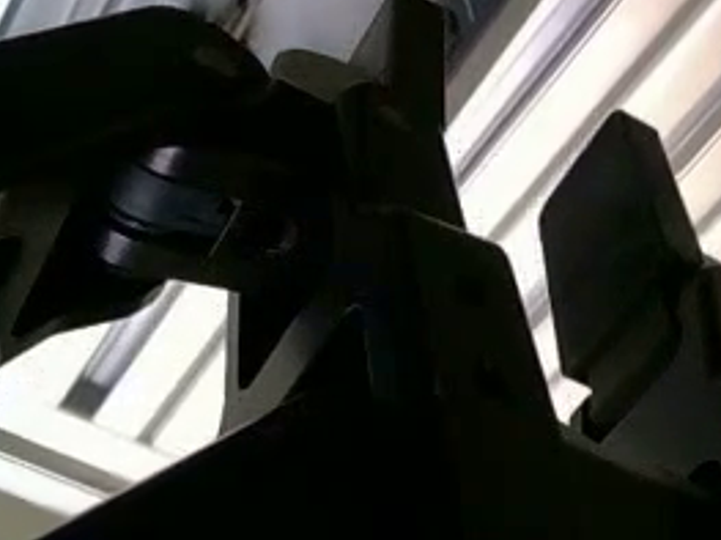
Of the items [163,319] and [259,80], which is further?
[163,319]

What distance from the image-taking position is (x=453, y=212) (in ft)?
0.342

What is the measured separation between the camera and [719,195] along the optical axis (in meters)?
0.245

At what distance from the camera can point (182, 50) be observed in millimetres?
108

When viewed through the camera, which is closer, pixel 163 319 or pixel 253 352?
pixel 253 352

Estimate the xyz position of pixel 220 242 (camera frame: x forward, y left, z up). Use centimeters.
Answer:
(10.7, 1.3, 0.3)

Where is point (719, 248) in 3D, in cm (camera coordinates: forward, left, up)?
(25.2, -8.5, 0.5)

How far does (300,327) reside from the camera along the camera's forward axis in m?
0.101

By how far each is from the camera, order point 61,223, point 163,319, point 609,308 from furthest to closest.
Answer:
point 163,319, point 609,308, point 61,223

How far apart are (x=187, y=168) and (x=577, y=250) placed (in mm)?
61

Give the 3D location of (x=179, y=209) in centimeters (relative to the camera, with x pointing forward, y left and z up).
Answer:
(10.4, 1.7, 0.6)

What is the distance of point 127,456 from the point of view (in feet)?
0.981

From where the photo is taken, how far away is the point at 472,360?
82 millimetres

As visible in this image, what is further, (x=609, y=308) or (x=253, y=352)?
(x=609, y=308)

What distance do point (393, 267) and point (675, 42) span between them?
15.2 cm

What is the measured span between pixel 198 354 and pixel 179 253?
17.6 cm

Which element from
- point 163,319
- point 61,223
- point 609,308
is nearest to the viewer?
point 61,223

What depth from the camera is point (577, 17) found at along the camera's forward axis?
0.218m

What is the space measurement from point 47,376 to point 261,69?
18.7 cm

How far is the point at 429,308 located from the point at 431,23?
62mm

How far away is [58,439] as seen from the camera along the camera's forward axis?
0.296 m

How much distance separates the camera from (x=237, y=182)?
10.6 cm
